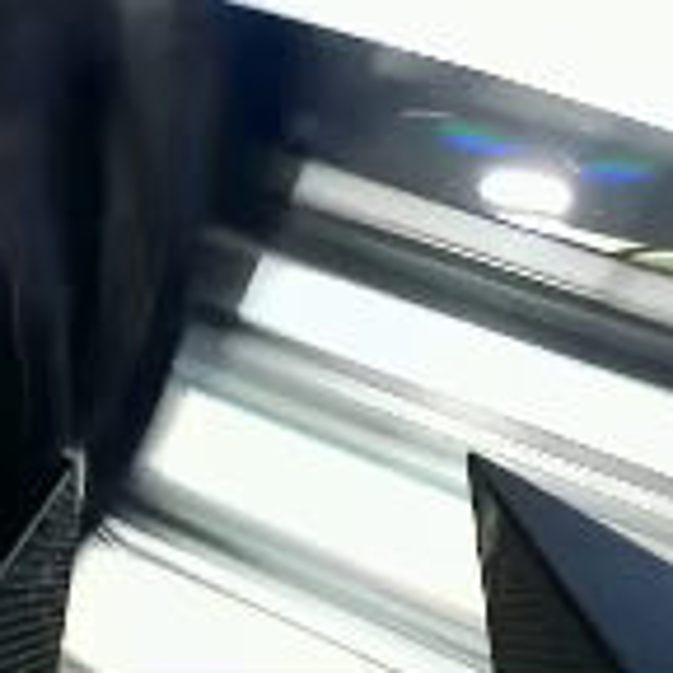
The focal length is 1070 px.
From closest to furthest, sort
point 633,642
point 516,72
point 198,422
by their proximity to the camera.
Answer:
point 633,642 < point 516,72 < point 198,422

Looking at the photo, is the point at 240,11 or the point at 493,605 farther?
the point at 240,11

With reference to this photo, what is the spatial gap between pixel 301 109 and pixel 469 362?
0.080 m

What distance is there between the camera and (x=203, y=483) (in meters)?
0.358

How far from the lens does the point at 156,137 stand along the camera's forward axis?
0.280 m

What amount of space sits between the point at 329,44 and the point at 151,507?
0.621 ft

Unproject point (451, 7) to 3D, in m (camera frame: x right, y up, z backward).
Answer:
(0.025, 0.071, -0.235)

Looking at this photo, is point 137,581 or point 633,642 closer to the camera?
point 633,642

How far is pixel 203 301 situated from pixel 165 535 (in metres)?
0.110

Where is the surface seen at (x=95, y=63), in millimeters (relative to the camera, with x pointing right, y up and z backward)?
(-62, 71, -273)

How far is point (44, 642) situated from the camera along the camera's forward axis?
0.144 meters

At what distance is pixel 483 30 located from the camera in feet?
0.774

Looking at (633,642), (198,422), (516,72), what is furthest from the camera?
(198,422)

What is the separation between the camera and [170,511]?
37.3cm

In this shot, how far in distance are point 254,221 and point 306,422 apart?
68 mm

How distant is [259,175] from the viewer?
28.1cm

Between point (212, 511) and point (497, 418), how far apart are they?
4.61 inches

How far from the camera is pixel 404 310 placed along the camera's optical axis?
28.8cm

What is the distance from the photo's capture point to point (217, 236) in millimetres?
297

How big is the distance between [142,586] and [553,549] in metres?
0.299

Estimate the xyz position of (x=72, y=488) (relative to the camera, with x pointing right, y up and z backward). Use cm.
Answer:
(-3.8, -2.2, -15.2)

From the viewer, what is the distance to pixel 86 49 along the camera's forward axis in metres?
0.272

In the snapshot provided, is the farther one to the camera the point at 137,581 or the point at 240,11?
the point at 137,581
